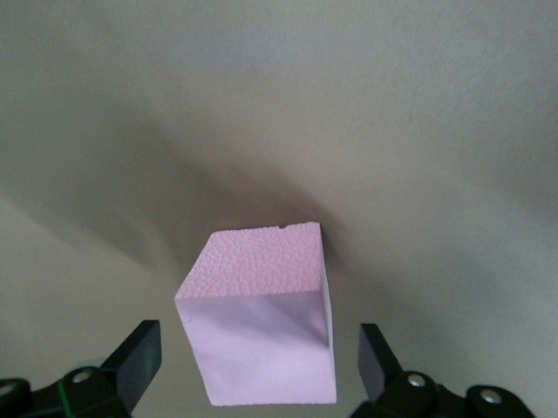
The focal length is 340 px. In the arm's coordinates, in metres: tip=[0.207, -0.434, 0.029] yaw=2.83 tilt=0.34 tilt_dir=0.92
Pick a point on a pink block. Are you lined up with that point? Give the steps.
Pink block: pixel (253, 298)
Going straight down, the gripper lands at: (260, 340)
Error right in the picture ≈ 0.003 m
Error up in the picture ≈ 0.043 m
Picture right, in the arm's axes = (cos(yaw), sin(yaw)) = (cos(2.83), sin(2.83)) = (-0.952, 0.307)
Picture up, in the arm's axes = (-sin(yaw), cos(yaw)) = (-0.307, -0.952)
Move = error right × picture right + error up × picture up = 0.003 × (-0.952, 0.307) + 0.043 × (-0.307, -0.952) = (-0.016, -0.040) m
Goal = tip + move = (0.207, -0.434) + (-0.016, -0.040) = (0.191, -0.474) m
Distance to move = √((-0.016)² + (-0.040)²) = 0.043 m
Lined up (within 0.02 m)? 0.043 ≥ 0.02, so no
